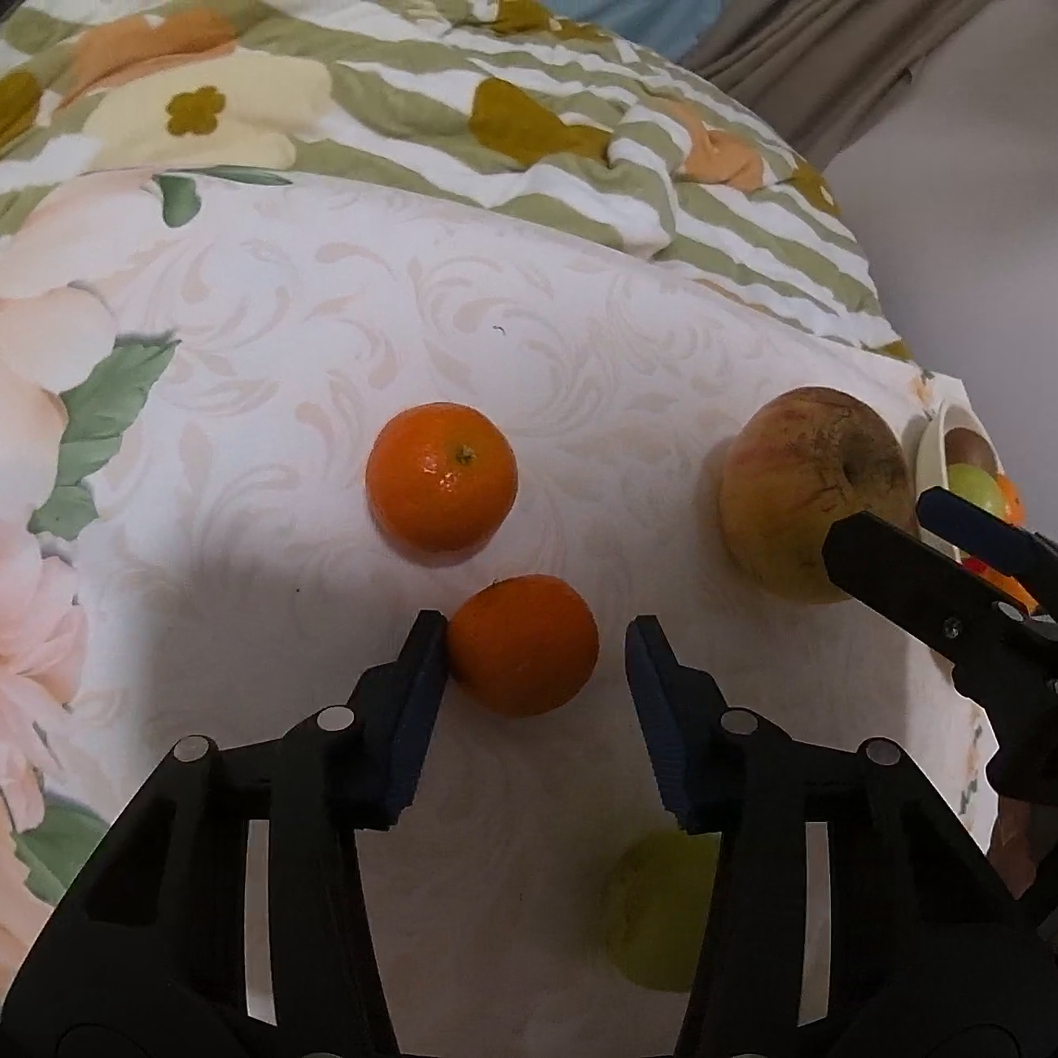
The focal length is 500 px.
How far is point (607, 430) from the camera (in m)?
0.166
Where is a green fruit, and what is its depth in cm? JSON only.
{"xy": [657, 890], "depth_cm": 9.5}
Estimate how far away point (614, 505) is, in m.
0.159
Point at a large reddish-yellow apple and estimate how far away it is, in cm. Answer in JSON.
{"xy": [816, 456], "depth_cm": 13.0}
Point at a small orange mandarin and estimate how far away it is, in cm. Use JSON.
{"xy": [441, 468], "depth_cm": 10.8}
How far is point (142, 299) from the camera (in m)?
0.113
